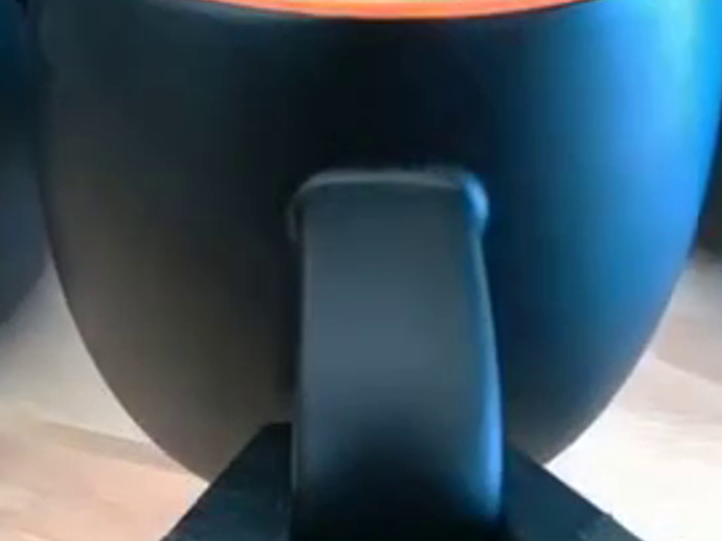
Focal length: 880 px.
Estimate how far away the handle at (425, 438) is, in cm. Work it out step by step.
Physical size ~ 1.8 cm
Edge pixels: (297, 438), (502, 438)
Size in the image = 502 - 297 = 205 px
Depth = focal length * physical size / size in the image = 880 * 1.8 / 205 = 7.7 cm
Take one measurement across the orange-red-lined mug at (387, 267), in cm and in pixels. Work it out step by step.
Physical size ~ 8.7 cm
Edge pixels: (59, 267), (680, 267)
Size in the image = 680 - 59 = 621 px
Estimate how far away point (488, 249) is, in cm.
10.0
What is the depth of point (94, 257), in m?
0.119
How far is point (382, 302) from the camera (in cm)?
8.3
